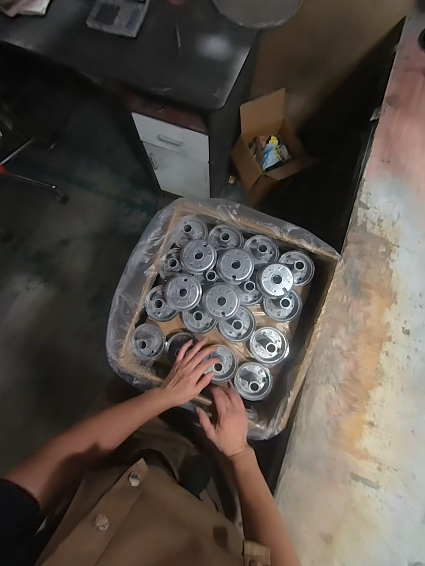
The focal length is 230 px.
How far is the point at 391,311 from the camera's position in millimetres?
578

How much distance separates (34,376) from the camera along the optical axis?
56.17 inches

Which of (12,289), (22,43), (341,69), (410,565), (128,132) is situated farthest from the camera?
(128,132)

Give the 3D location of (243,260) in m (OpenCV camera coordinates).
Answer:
(0.076, -0.056, 0.574)

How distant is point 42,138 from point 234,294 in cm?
166.0

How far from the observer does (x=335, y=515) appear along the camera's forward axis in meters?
0.499

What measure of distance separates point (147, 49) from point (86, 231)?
90.7 centimetres

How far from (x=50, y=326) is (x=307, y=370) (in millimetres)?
1487

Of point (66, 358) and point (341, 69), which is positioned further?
point (66, 358)

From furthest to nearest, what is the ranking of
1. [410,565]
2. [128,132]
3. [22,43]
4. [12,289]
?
[128,132], [12,289], [22,43], [410,565]

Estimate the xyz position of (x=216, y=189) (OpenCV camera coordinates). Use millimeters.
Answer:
(19, -496, 1230)

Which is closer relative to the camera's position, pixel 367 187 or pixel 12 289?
pixel 367 187

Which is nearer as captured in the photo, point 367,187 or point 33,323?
point 367,187

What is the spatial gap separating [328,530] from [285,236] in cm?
64.7

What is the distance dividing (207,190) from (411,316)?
3.106ft

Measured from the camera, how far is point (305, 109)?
1166mm

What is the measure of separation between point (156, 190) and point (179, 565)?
1.491m

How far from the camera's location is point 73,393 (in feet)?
4.931

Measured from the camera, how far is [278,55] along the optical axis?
100.2 cm

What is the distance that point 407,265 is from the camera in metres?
0.600

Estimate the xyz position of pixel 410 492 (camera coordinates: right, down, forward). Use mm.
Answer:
(429, 453, 502)

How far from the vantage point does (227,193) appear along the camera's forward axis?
4.718 feet

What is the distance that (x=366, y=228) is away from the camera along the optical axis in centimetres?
61.5
